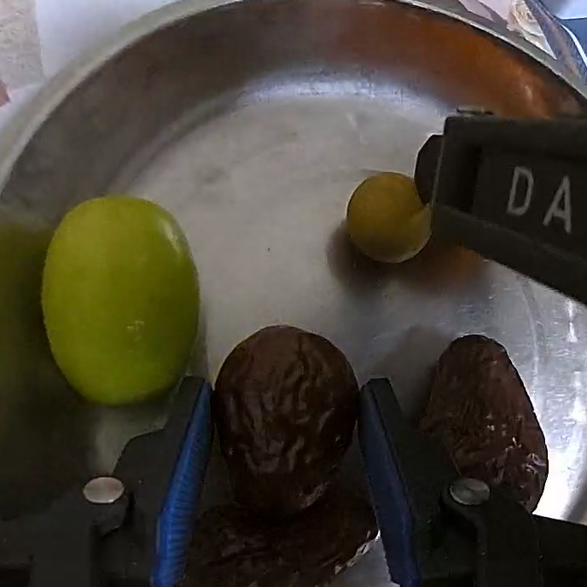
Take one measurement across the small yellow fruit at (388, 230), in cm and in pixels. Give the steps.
True size ≈ 2.6 cm
Edges: (388, 171), (388, 264)
Size in pixels = 264 - 171 = 93 px
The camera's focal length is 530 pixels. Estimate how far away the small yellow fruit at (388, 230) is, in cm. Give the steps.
Distance from the camera = focal length × true size / size in pixels = 530 × 2.6 / 93 = 14.8 cm
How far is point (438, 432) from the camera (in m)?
0.123
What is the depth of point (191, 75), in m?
0.159
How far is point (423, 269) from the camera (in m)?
0.164
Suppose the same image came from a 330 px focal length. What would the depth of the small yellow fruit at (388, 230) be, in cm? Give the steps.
Distance from the camera = focal length × true size / size in pixels = 330 × 2.6 / 93 = 9.2 cm
